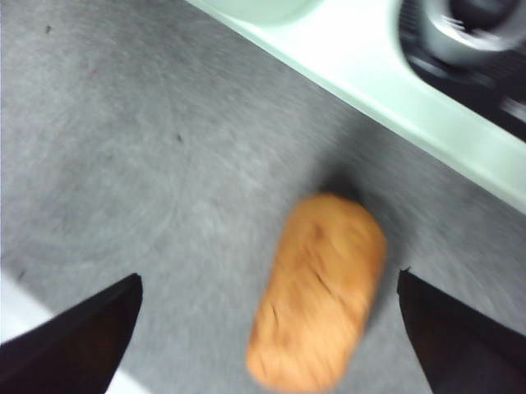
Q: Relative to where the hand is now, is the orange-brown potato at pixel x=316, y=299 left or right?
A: Right.
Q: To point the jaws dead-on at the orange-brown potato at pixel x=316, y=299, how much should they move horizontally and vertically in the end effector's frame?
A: Right by 0.019 m, then down by 0.025 m.
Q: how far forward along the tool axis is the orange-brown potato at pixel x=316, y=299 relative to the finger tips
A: ~0.026 m.
